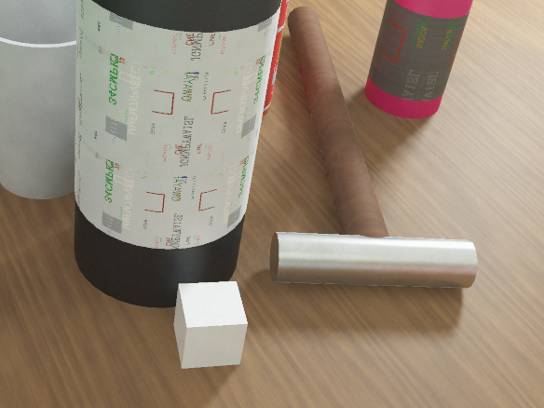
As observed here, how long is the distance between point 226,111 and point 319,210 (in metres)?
0.16

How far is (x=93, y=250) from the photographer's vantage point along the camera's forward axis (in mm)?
424

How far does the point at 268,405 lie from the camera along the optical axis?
15.55 inches

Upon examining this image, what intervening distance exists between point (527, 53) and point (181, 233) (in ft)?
1.46

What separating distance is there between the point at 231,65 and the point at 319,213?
17.5 cm

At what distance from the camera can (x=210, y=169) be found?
38.6 cm

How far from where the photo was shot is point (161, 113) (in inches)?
14.22

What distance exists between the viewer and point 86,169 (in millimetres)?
400

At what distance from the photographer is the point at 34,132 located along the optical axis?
0.45 metres

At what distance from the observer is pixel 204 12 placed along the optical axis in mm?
335

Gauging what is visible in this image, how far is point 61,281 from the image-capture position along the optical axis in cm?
43.7

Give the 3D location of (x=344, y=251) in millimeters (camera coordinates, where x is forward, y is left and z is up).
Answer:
(451, -38, -25)

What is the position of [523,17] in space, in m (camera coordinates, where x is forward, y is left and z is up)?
(0.793, -0.235, 0.174)

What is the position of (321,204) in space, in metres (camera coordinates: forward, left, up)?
(0.521, -0.030, 0.000)

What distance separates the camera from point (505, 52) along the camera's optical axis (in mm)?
727
